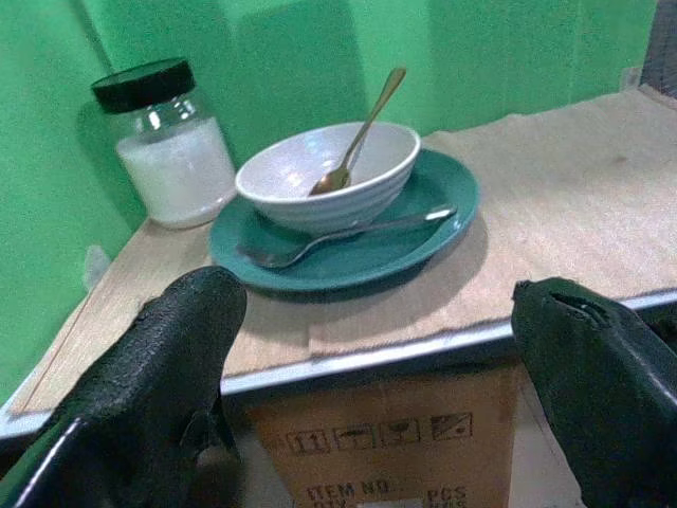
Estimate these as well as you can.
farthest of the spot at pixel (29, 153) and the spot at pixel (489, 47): spot at pixel (489, 47)
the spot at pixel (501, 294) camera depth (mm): 261
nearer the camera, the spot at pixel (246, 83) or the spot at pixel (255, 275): spot at pixel (255, 275)
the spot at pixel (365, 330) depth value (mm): 260
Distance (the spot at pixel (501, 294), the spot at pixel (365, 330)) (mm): 86
